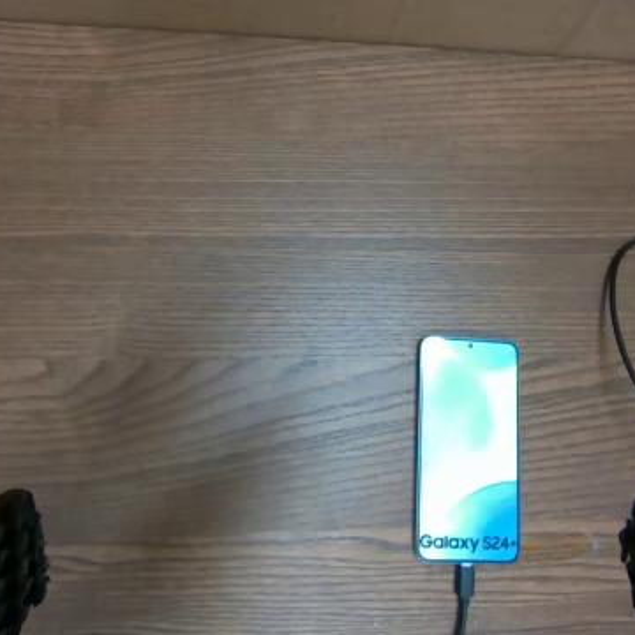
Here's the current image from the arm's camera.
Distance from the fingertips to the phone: 34 cm.
